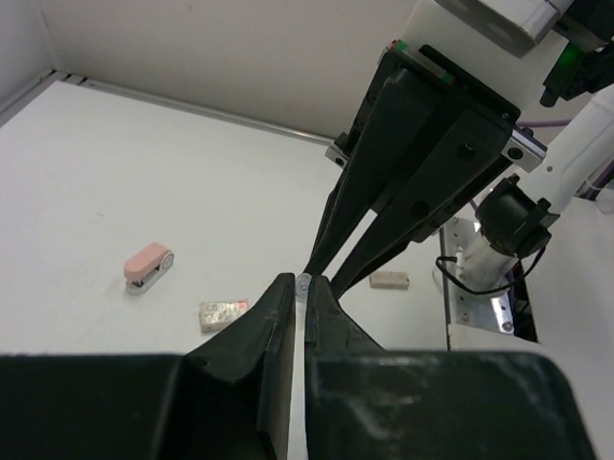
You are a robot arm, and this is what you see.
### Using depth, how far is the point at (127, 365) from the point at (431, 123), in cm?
16.0 centimeters.

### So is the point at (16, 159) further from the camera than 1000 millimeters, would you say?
No.

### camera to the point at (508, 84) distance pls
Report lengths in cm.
16.4 centimeters.

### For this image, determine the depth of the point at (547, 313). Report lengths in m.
0.587 meters.

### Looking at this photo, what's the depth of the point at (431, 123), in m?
0.170 meters.

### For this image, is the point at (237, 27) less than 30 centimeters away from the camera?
No.

